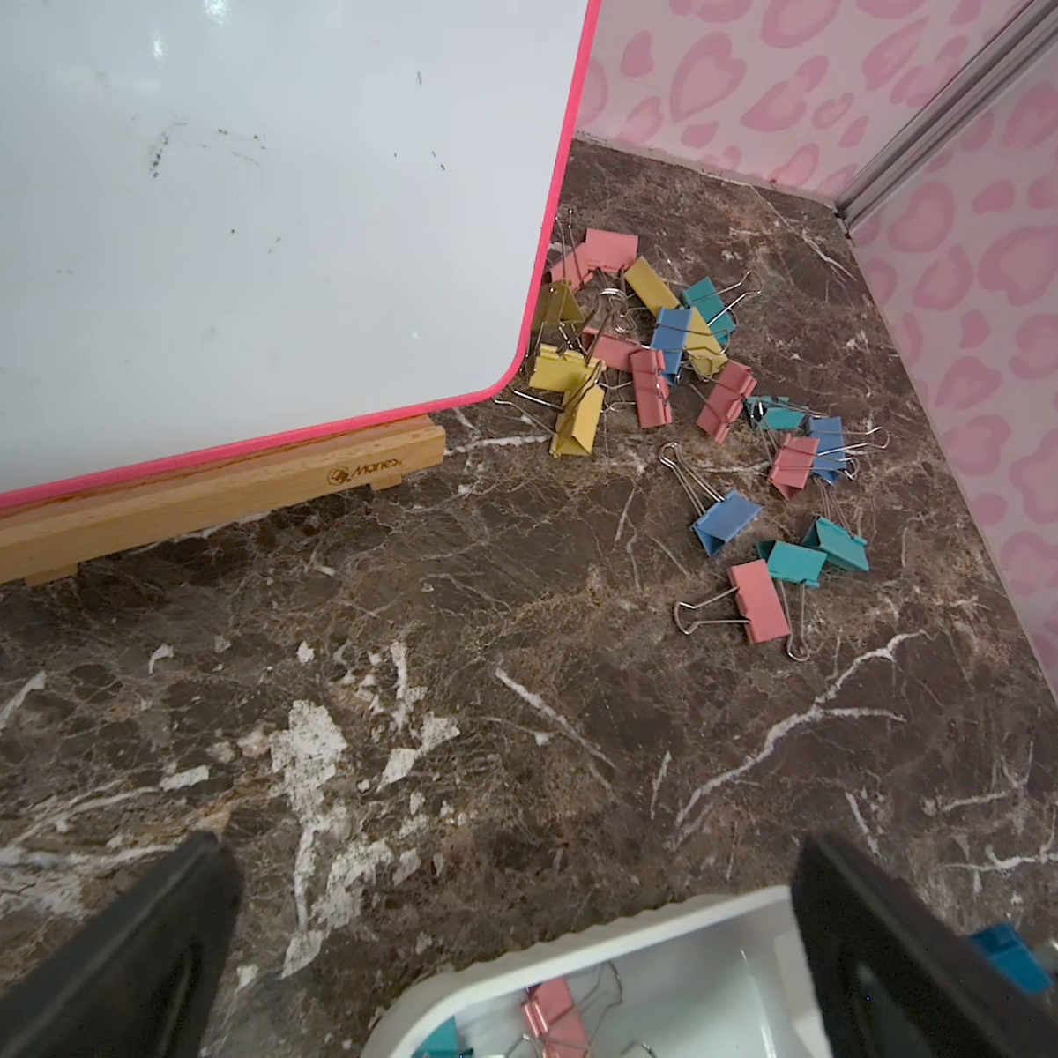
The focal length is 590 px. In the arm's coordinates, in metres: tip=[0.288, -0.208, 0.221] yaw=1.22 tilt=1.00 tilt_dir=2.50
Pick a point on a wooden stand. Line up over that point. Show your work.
Wooden stand: at (33, 541)
Where the gripper would land: (328, 852)
Offset right in the picture ~ -0.124 m
Offset up in the picture ~ 0.092 m
Picture right, in the arm's axes = (cos(yaw), sin(yaw)) = (cos(1.22), sin(1.22)) = (0.344, 0.939)
Picture up, in the arm's axes = (-sin(yaw), cos(yaw)) = (-0.939, 0.344)
Move = offset right * picture right + offset up * picture up = -0.124 * (0.344, 0.939) + 0.092 * (-0.939, 0.344) = (-0.129, -0.085) m
Goal = tip + move = (0.288, -0.208) + (-0.129, -0.085) = (0.159, -0.293) m
Length of the move = sqrt((-0.129)**2 + (-0.085)**2) = 0.154 m
Lined up before moving (within 0.02 m)? 0.154 >= 0.02, so no
